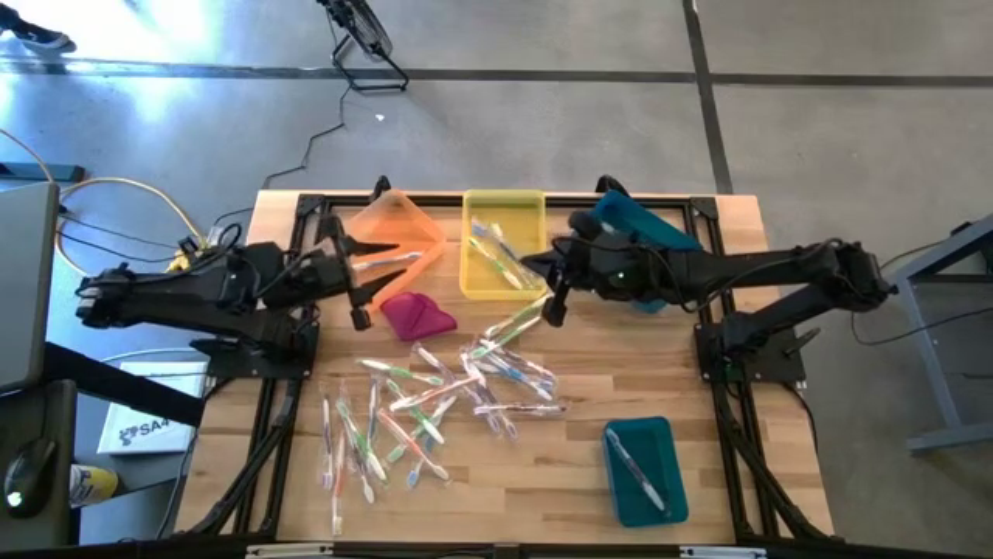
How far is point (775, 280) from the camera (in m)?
0.673
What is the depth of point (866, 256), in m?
0.690
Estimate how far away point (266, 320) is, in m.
0.908
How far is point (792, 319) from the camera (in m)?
0.799
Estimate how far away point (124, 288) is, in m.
0.730
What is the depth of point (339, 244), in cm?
76.2
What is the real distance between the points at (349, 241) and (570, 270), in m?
0.330
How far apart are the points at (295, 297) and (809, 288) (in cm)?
78.4
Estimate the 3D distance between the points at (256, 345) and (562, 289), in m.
0.564
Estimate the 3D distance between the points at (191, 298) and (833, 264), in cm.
90.9
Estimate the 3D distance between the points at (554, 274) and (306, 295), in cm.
37.9
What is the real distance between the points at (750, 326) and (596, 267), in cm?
35.0
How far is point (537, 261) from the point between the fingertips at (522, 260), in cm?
2.9
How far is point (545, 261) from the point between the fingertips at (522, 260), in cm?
4.3
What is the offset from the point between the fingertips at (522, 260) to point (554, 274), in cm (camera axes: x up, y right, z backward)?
-2.4, 4.9, 5.0
